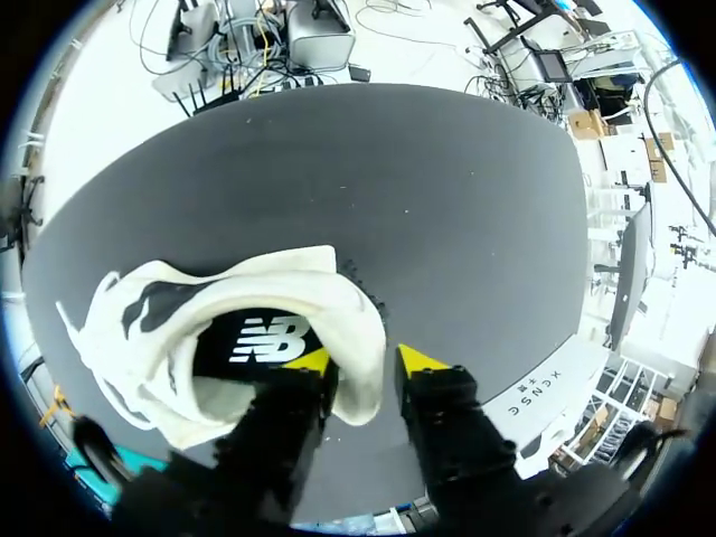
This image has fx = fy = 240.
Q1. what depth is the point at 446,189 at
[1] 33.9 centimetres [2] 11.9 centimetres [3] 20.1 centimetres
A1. 3

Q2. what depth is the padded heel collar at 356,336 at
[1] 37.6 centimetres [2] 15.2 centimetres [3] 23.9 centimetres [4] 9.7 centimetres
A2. 4

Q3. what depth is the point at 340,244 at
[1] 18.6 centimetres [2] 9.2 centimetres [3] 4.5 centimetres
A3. 1

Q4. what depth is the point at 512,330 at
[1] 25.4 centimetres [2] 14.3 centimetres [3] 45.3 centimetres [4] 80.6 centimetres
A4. 1

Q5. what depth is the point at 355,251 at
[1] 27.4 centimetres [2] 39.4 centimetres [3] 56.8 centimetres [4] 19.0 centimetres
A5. 4

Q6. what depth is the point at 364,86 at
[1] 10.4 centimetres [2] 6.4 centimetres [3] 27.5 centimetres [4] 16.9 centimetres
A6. 4

